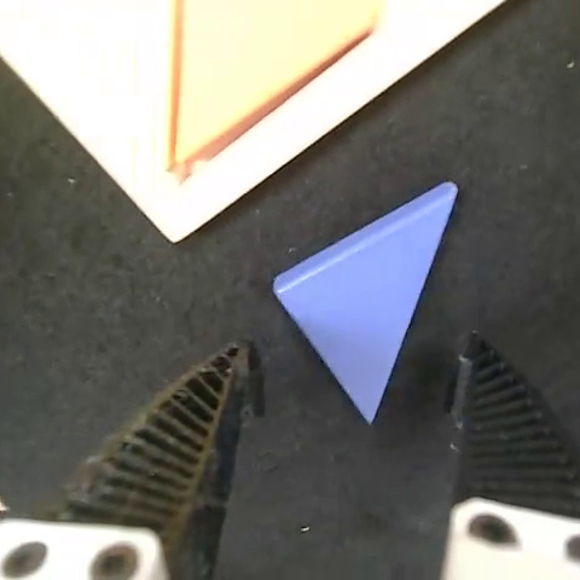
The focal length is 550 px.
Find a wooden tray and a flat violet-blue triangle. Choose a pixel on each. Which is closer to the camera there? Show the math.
Wooden tray: at (105, 109), depth ≈ 11.5 cm
Flat violet-blue triangle: at (372, 295), depth ≈ 13.6 cm
Depths: 11.5 < 13.6
Answer: wooden tray
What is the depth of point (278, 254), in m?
0.14
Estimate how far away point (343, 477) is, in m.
0.17
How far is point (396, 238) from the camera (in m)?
0.13
